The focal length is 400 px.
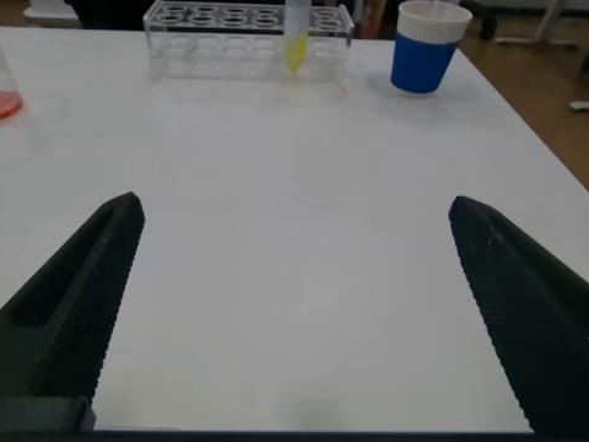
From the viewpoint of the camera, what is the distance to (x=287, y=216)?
327 mm

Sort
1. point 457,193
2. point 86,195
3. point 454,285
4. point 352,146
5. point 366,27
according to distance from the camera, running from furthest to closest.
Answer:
point 366,27, point 352,146, point 457,193, point 86,195, point 454,285

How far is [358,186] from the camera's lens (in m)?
0.362

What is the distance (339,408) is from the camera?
0.719 ft

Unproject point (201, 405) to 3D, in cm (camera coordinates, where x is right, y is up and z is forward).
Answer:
(-5.1, -10.1, 21.3)

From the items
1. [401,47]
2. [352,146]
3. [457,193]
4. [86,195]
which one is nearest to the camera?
[86,195]

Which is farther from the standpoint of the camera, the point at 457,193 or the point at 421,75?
the point at 421,75

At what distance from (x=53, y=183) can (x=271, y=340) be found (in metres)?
0.241

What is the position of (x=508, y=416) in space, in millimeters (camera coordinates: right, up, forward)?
(118, -108, 225)

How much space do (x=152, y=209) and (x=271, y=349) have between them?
0.514 feet

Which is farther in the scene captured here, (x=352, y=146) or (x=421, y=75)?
(x=421, y=75)

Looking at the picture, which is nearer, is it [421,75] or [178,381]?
[178,381]

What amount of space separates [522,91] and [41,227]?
2.519 metres

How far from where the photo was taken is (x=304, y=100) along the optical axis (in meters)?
0.472

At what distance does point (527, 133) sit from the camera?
449mm

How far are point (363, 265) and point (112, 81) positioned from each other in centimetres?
39.0

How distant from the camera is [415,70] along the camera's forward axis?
0.473m

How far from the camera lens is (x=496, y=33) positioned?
9.487 ft

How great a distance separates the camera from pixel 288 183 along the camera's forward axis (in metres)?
0.358

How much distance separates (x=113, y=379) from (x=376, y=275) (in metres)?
0.183

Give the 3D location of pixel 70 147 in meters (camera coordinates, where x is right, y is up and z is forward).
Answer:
(-0.218, 0.071, 0.373)

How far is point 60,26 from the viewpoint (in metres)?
1.893

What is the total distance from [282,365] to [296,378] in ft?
0.036
